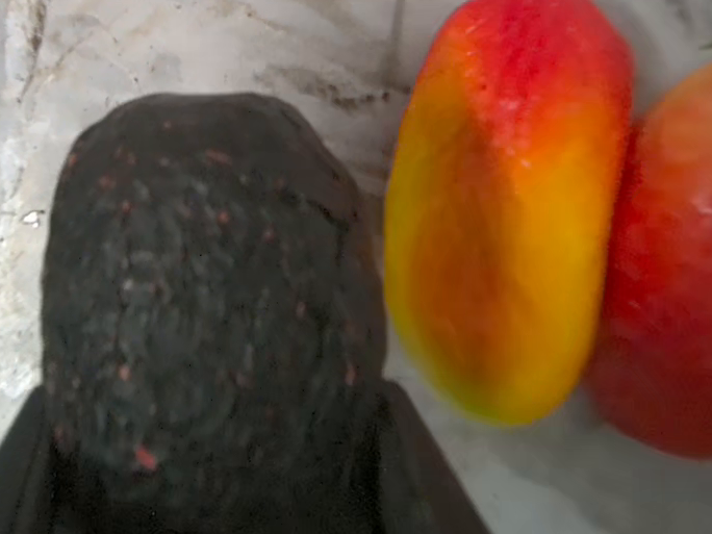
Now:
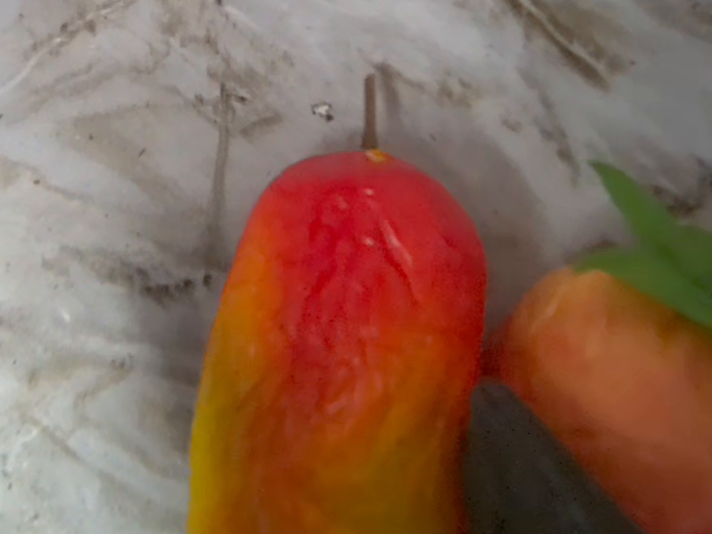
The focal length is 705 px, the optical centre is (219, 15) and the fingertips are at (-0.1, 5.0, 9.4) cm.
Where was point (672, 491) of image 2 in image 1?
out of view
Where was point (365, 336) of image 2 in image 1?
[549, 96]
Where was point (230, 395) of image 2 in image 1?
[434, 143]
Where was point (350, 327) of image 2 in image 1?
[536, 90]
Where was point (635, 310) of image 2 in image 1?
out of view
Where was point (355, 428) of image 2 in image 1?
[541, 155]
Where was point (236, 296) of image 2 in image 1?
[433, 81]
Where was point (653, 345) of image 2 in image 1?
out of view
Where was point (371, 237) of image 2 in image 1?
[553, 29]
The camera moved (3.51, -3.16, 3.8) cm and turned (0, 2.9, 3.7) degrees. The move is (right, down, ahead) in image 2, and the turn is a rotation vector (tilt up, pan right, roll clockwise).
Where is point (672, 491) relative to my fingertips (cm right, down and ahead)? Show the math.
Same point in image 1: out of view, so can't triangulate
Depth ≈ 8.3 cm
Right of the camera ≈ 5.4 cm
Down from the camera ≈ 5.3 cm
Offset = (right, down, depth) - fingertips = (5.4, 5.3, 8.3) - (-0.1, 5.0, 9.4) = (5.5, 0.3, -1.1) cm
Between the fingers? no
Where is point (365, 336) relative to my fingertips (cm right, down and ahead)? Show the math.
Same point in image 1: (549, 96)
Lens distortion: small
Corrected for the turn = (549, 96) rotated by (0, -2.9, -3.7) degrees = (511, 74)
Disparity in y = 74 - 336 = -262 px
Pixels from centre = 74 - 15 = 59 px
Depth = (focal length * move down - pixels from centre * move ahead) / disparity = (705 * (-3.16) - 59 * 3.8) / (-262) = (-2227.8 - 224.2) / (-262) = -2452 / (-262) = 9.4 cm
Right of the camera ≈ 1.9 cm
Down from the camera ≈ 4.0 cm
Offset = (right, down, depth) - fingertips = (1.9, 4.0, 9.4) - (-0.1, 5.0, 9.4) = (2.0, -1.0, 0.0) cm
Between the fingers? maybe
